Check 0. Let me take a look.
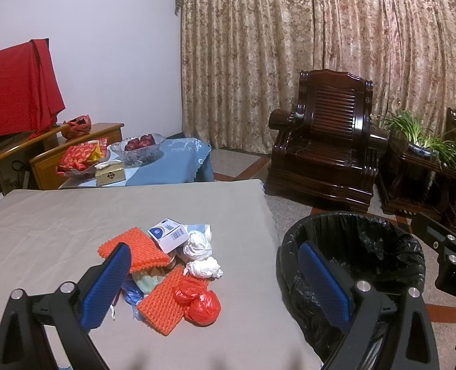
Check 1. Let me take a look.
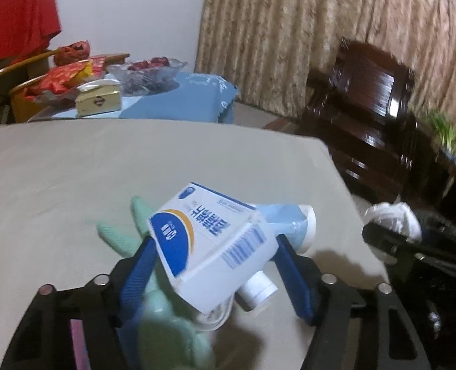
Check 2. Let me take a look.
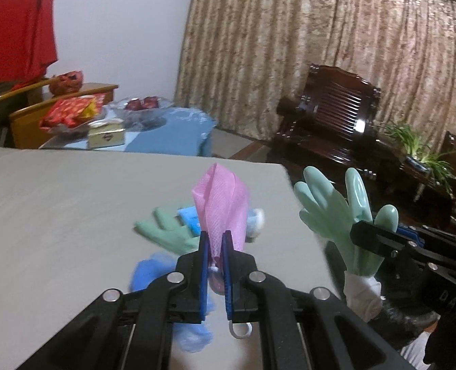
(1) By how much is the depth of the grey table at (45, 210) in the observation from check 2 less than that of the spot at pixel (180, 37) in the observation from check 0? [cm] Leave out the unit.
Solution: 189.9
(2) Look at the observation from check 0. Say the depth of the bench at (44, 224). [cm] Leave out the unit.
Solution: 47.1
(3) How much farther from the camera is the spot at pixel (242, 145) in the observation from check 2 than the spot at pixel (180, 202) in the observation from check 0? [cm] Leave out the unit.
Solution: 145.0
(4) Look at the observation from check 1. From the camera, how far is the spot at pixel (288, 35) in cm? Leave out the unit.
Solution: 155.1
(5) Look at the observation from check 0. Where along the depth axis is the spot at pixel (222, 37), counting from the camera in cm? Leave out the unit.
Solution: 196.4
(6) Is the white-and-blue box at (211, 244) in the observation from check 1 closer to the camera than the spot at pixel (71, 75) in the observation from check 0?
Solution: yes
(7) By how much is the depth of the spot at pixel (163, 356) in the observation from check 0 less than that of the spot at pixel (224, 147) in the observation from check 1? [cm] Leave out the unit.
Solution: 13.6
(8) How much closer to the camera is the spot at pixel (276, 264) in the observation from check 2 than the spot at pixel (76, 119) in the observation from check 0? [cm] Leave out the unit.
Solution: 89.3
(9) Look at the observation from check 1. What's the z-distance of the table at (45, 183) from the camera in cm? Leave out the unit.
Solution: 22.7
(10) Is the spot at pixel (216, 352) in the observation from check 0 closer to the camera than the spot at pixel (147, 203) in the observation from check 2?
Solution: yes
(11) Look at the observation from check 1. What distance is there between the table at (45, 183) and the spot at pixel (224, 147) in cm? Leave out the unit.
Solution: 30.8
